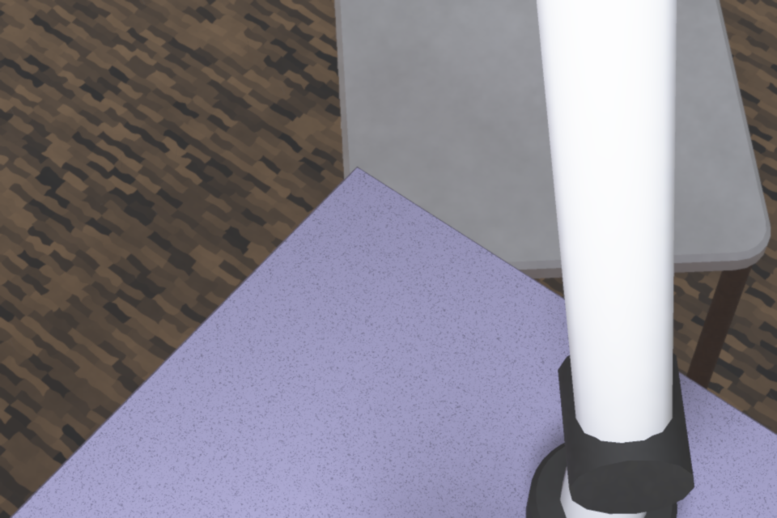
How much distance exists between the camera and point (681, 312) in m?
2.171

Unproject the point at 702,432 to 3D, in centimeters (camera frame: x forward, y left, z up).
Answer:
(108.5, -20.9, -11.6)

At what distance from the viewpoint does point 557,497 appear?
1.019 meters

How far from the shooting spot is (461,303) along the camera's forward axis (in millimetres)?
1138

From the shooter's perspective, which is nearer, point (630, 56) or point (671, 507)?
point (630, 56)

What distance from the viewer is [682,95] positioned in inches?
70.21

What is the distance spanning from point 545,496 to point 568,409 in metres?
0.107

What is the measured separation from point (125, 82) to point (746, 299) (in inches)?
36.91

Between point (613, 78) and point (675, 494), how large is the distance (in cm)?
36.4

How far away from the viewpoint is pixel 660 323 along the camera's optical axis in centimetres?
80.3

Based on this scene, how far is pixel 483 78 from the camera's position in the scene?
1.793 m

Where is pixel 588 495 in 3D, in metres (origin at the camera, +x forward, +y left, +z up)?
(0.924, -0.113, -0.134)

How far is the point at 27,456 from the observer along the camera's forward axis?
2.040 meters

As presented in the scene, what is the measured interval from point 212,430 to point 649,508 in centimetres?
30.3

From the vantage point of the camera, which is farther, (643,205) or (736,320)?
(736,320)

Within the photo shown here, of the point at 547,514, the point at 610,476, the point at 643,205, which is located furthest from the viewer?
the point at 547,514

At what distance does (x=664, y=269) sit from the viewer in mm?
767

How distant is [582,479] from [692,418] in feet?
0.683

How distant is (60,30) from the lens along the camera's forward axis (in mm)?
2427

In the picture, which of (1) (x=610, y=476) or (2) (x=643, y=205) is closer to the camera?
(2) (x=643, y=205)

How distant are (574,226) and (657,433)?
209mm

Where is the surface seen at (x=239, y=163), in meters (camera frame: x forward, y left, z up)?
(2.295, 0.210, 0.134)

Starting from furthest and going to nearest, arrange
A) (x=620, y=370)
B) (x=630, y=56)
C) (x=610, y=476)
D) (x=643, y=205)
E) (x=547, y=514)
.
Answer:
(x=547, y=514) > (x=610, y=476) > (x=620, y=370) > (x=643, y=205) > (x=630, y=56)
